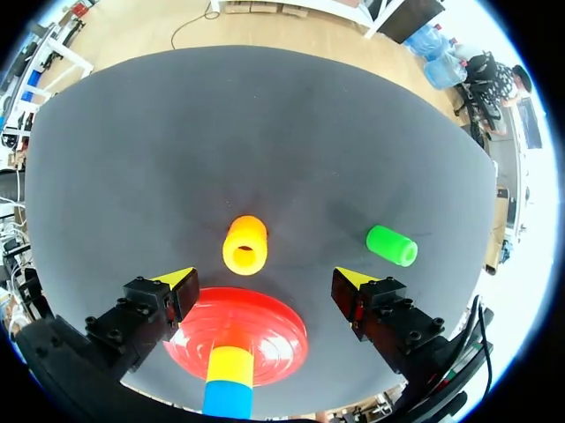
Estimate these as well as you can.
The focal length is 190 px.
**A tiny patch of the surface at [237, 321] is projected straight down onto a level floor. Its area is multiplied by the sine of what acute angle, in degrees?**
86°

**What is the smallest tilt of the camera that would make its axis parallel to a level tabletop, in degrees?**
79°

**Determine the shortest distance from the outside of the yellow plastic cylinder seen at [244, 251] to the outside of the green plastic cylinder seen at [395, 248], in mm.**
100 millimeters

